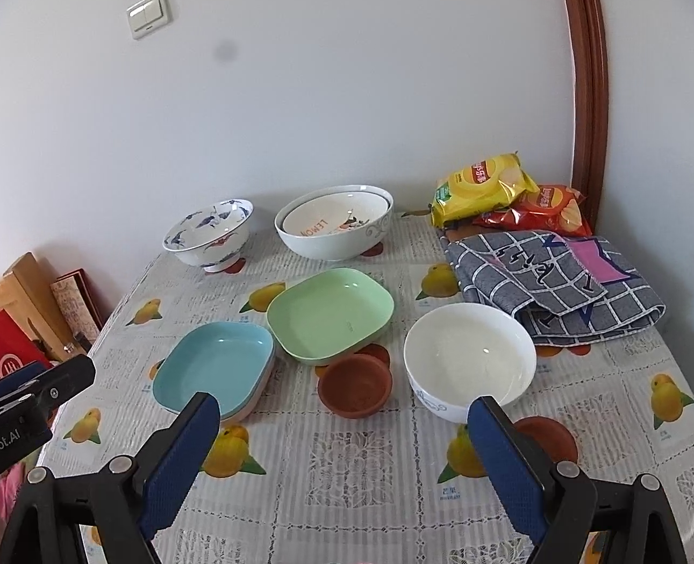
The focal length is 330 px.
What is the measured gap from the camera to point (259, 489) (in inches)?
10.07

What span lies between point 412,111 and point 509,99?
197 mm

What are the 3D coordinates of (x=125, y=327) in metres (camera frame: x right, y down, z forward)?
(-0.394, 0.074, 0.492)

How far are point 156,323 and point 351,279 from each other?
1.083 feet

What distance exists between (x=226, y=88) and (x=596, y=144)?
732 mm

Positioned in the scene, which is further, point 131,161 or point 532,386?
point 131,161

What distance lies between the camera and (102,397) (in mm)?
369

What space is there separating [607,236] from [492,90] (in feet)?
1.25

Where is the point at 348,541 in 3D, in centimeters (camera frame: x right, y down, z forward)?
(0.2, 20.8, 20.8)

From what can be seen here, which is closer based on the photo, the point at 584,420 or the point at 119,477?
the point at 119,477

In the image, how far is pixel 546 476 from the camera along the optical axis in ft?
0.20

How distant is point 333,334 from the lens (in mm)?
401

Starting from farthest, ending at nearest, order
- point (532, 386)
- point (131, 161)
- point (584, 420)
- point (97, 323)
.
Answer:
point (97, 323) > point (131, 161) > point (532, 386) > point (584, 420)

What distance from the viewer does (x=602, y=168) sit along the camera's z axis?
0.50m

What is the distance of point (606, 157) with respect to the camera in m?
0.49

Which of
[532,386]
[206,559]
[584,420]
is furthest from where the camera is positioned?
[532,386]

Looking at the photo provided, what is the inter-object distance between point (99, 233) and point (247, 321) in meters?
0.58

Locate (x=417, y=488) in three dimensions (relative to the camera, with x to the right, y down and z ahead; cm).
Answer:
(6.1, 17.3, 23.7)

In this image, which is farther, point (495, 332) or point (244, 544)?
point (495, 332)

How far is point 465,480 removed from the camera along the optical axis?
234mm

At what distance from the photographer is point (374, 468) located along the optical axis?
0.26 m

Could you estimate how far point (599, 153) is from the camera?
494 mm

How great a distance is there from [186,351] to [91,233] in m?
0.59
